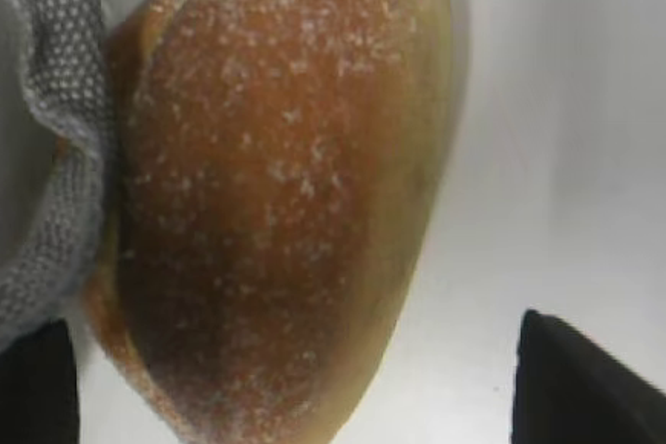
> For the tool to point directly at the bread near <267, 181>, does it move up or down in the camera picture?
up
> how far away is the bread near <267, 181> from the camera in this shot
[inches]
5
